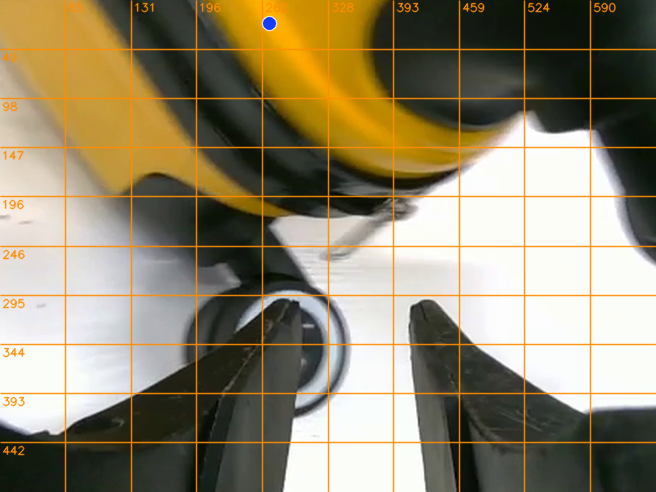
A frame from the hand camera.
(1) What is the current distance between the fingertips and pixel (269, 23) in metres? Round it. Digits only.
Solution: 0.07
